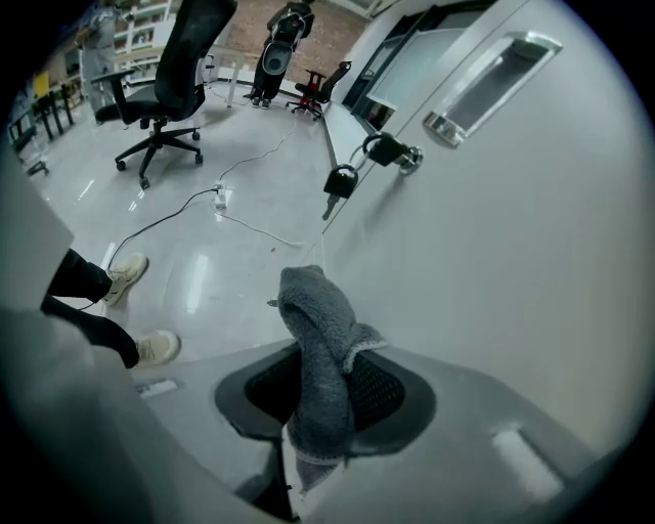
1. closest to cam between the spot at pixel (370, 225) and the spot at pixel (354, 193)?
The spot at pixel (370, 225)
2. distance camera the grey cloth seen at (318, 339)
Approximately 8.7 cm
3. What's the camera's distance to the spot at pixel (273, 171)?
Approximately 96.8 cm
